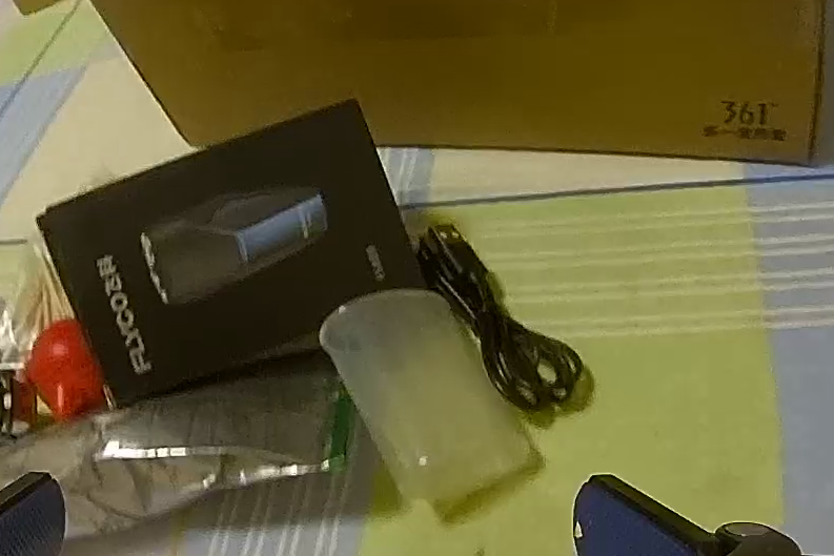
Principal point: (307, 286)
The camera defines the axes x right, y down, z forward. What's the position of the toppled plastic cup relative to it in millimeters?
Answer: (43, 49, 262)
